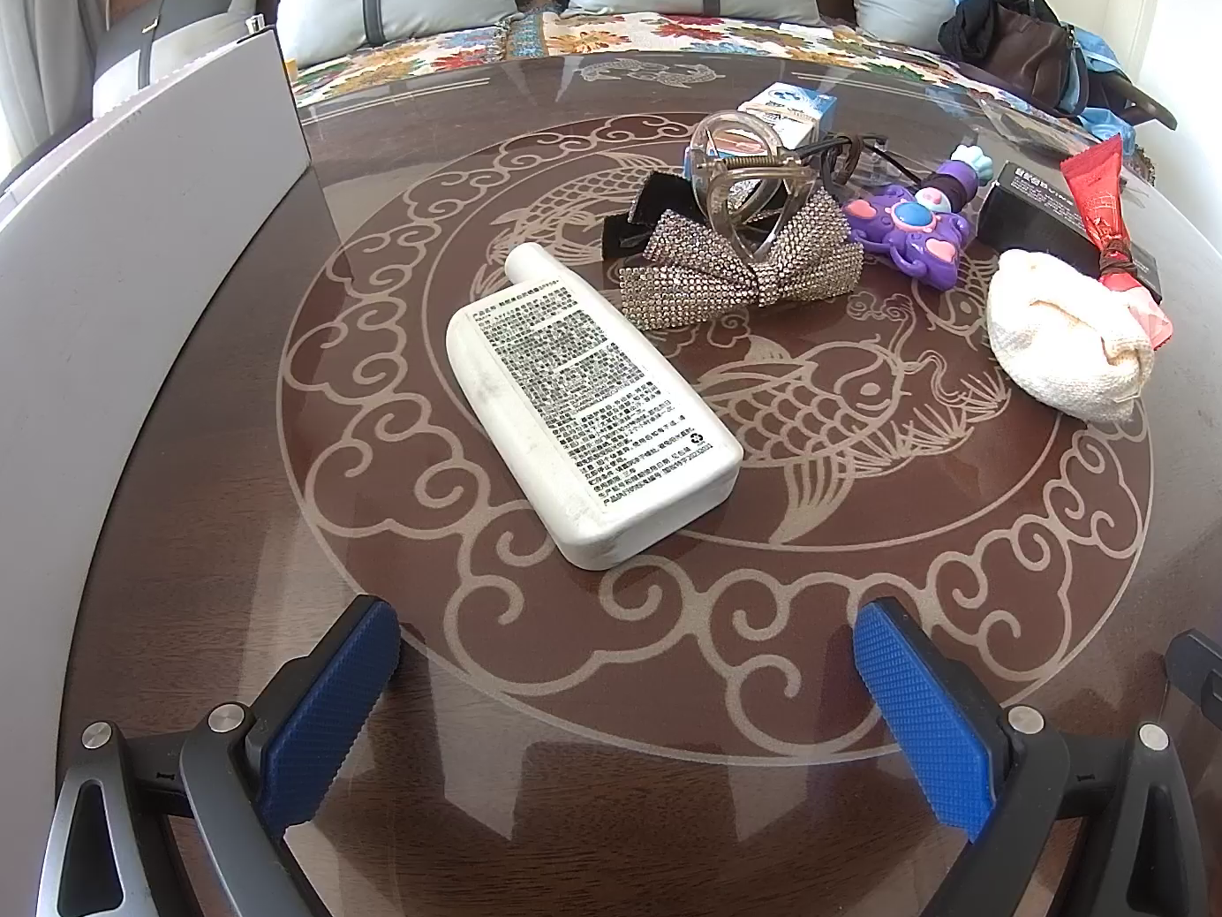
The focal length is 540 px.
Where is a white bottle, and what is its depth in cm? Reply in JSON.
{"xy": [614, 450], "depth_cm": 12.1}
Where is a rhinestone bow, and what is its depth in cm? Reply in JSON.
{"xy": [697, 274], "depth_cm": 15.9}
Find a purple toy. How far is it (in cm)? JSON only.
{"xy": [917, 231], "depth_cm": 17.9}
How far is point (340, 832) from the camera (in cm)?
8.3
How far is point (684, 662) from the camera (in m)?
0.109
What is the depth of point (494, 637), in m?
0.113
